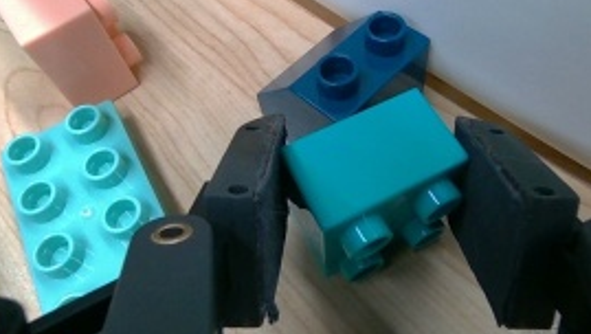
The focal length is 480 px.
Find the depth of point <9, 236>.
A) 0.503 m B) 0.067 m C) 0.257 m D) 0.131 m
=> D
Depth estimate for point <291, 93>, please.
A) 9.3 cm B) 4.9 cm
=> A
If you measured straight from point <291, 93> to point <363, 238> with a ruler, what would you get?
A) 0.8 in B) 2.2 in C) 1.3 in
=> C
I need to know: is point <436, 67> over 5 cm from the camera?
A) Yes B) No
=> A
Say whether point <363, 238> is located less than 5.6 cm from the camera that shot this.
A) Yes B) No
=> B
